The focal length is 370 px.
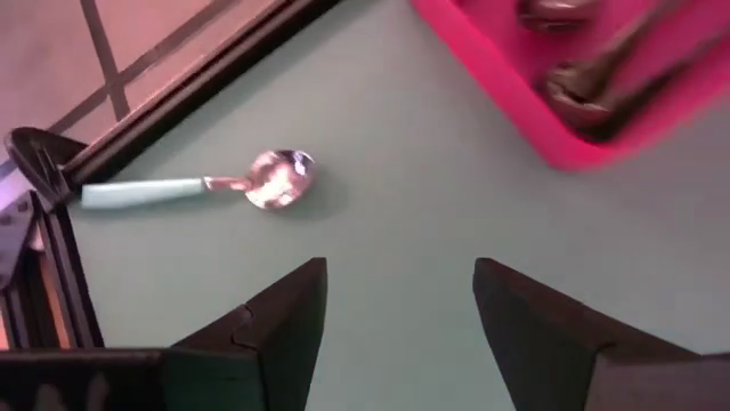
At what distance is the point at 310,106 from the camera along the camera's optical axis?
10.22 inches

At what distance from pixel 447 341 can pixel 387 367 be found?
0.039 meters

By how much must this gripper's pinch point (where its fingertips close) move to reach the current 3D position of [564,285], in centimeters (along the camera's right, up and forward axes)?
(9.5, -2.2, 8.7)

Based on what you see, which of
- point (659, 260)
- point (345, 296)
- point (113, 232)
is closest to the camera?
point (659, 260)

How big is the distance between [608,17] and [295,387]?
24.6 cm

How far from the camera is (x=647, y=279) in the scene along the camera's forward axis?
0.186 meters

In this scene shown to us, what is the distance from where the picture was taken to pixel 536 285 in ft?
0.277

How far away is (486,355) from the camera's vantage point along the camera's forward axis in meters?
0.203

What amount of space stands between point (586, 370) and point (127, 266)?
327 mm

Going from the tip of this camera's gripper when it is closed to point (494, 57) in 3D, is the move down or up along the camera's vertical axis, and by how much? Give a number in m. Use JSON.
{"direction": "up", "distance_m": 0.087}

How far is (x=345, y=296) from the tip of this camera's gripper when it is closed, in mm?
131

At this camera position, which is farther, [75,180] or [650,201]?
[75,180]

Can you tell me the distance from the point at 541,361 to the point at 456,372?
0.148 metres

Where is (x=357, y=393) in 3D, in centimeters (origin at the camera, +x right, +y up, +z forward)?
(-0.7, -11.1, 22.2)

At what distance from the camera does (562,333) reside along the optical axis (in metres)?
0.066

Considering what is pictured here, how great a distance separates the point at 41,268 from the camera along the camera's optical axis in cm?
31.9

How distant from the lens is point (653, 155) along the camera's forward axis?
0.634ft

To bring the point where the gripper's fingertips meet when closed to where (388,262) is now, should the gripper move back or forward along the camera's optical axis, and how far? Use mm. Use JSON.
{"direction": "forward", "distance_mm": 117}

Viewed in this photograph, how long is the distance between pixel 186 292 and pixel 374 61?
0.214 meters

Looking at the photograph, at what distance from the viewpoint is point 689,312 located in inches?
7.04

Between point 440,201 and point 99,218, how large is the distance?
0.939 feet

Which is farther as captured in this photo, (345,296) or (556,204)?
(345,296)

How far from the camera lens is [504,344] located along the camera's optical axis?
87mm

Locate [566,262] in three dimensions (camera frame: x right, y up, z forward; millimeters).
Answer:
(107, -29, 198)

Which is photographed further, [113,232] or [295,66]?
[113,232]

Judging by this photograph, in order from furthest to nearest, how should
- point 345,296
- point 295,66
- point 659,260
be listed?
point 295,66 > point 345,296 > point 659,260

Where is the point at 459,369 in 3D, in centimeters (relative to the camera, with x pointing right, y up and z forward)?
(5.1, -9.0, 20.6)
